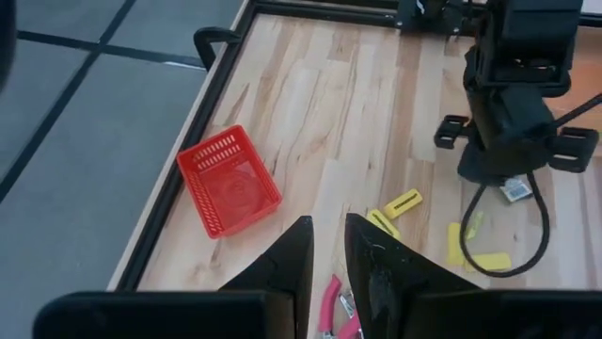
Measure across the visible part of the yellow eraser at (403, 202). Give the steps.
Actual size ~ 6.4 cm
Endpoints: (385, 214), (419, 193)
Apparent size = sqrt((419 - 385)**2 + (214 - 193)**2) = 40 px
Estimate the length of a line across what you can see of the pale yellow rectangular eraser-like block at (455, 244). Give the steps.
Actual size ~ 6.0 cm
Endpoints: (455, 223), (455, 265)
Apparent size = 265 - 223 = 42 px
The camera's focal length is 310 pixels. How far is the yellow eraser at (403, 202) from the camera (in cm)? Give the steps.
Distance from the camera = focal length * actual size / apparent size = 310 * 6.4 / 40 = 49.6 cm
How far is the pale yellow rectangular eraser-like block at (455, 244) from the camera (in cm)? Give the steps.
Distance from the camera = focal length * actual size / apparent size = 310 * 6.0 / 42 = 44.3 cm
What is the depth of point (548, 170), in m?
0.480
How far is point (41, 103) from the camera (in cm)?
180.0
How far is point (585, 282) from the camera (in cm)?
41.3
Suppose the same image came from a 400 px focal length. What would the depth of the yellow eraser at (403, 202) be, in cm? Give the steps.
Distance from the camera = focal length * actual size / apparent size = 400 * 6.4 / 40 = 64.0 cm
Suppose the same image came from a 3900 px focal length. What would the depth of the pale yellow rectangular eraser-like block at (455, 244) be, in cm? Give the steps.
Distance from the camera = focal length * actual size / apparent size = 3900 * 6.0 / 42 = 557.1 cm
